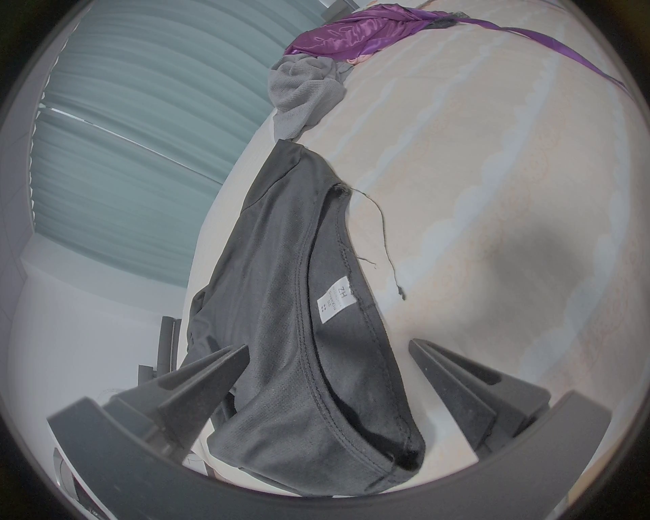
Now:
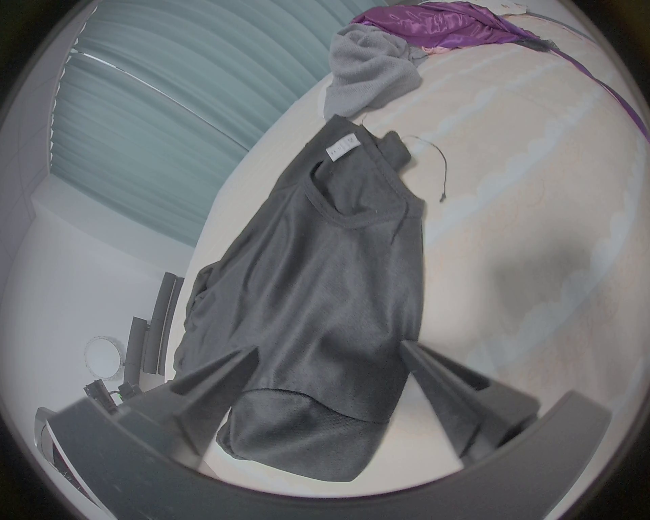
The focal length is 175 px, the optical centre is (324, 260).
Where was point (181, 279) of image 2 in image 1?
[179, 321]
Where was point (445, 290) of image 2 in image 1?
[360, 240]
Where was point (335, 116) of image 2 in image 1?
[280, 140]
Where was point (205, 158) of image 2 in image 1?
[182, 198]
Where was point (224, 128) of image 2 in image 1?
[196, 167]
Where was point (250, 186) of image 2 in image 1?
[227, 214]
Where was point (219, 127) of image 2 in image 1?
[191, 166]
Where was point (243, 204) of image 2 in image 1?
[223, 231]
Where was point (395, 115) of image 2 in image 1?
[325, 128]
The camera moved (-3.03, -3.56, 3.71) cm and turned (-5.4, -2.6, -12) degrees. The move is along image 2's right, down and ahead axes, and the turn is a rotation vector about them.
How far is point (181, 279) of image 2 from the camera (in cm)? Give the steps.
In image 1: (179, 321)
Lens distortion: too large to triangulate
Depth: about 185.3 cm
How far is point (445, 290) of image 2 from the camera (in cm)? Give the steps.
In image 1: (360, 240)
Lens distortion: too large to triangulate
Depth: about 8.2 cm
